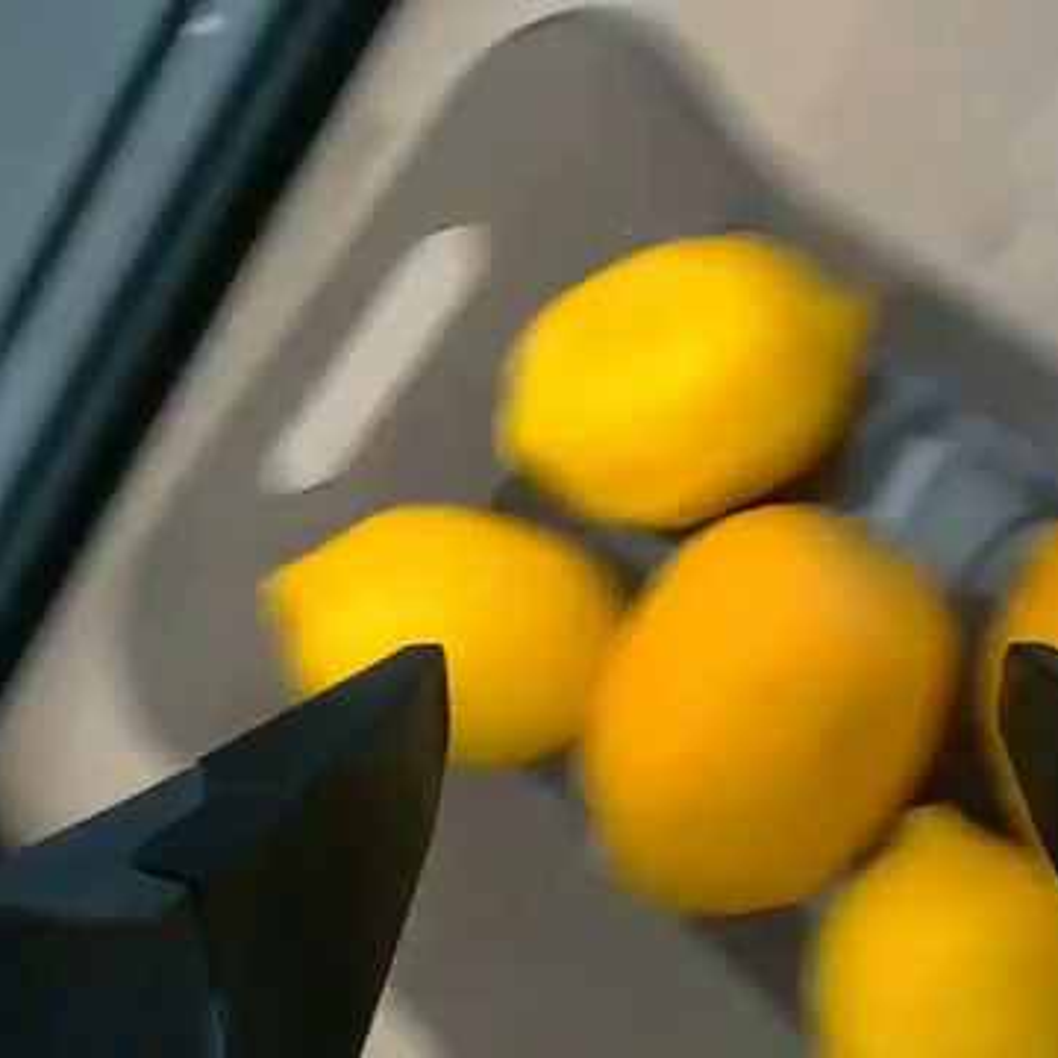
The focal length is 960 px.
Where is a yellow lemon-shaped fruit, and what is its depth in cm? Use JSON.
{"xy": [680, 365], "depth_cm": 15.9}
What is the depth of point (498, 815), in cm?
21.9
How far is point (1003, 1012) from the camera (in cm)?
13.7
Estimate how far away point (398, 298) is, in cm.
24.0
